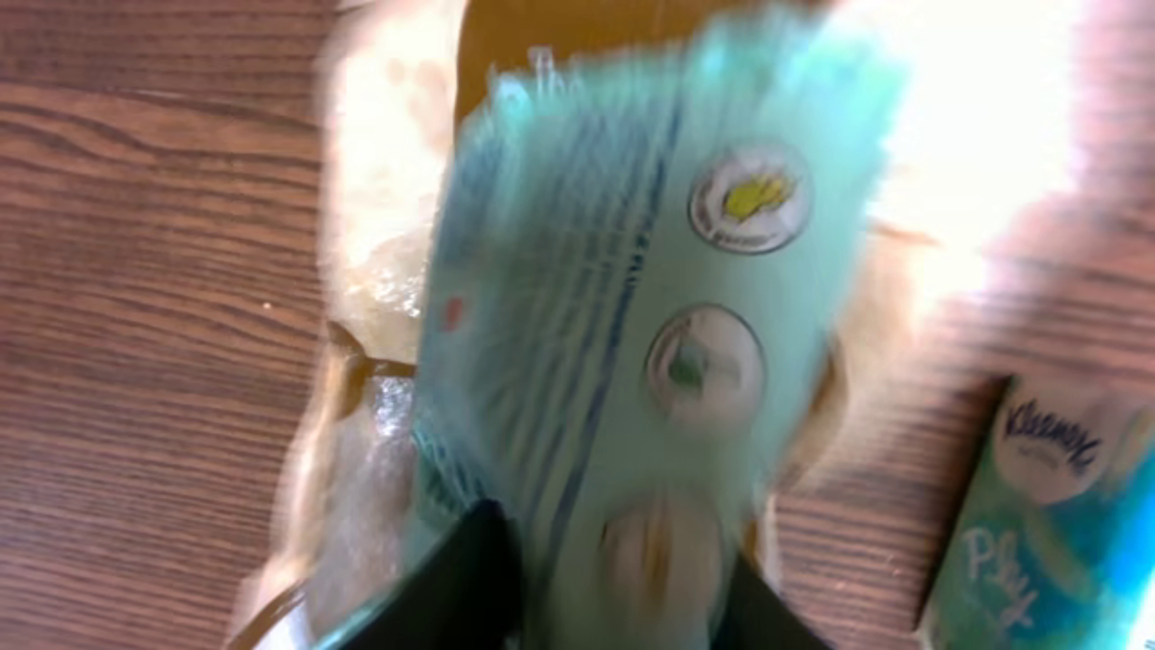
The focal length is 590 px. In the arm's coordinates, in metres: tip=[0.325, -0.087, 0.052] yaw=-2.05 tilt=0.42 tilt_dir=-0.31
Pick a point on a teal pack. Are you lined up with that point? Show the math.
Teal pack: at (663, 179)
Spot straight below the gripper: (573, 533)
Offset right in the image ≈ 0.016 m
Offset up in the image ≈ 0.063 m
Image right, in the arm's axes = (cos(yaw), sin(yaw)) = (cos(-2.05), sin(-2.05)) = (-0.461, -0.887)
Image up, in the arm's axes = (-sin(yaw), cos(yaw)) = (0.887, -0.461)
Move = offset right × image right + offset up × image up = 0.016 × (-0.461, -0.887) + 0.063 × (0.887, -0.461) = (0.049, -0.043) m
Target = tip + move = (0.325, -0.087) + (0.049, -0.043) = (0.374, -0.130) m
Distance to move = √(0.049² + (-0.043)²) = 0.065 m
Lined up (within 0.02 m)? 0.065 ≥ 0.02, so no
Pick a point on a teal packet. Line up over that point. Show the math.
Teal packet: at (1044, 584)
Spot straight below the gripper: (573, 533)
Offset right in the image ≈ 0.088 m
Offset up in the image ≈ -0.016 m
Image right, in the arm's axes = (cos(yaw), sin(yaw)) = (cos(-2.05), sin(-2.05)) = (-0.461, -0.887)
Image up, in the arm's axes = (-sin(yaw), cos(yaw)) = (0.887, -0.461)
Move = offset right × image right + offset up × image up = 0.088 × (-0.461, -0.887) + (-0.016) × (0.887, -0.461) = (-0.055, -0.071) m
Target = tip + move = (0.325, -0.087) + (-0.055, -0.071) = (0.270, -0.158) m
Distance to move = √((-0.055)² + (-0.071)²) = 0.090 m
Already lined up (within 0.02 m)? 0.090 ≥ 0.02, so no
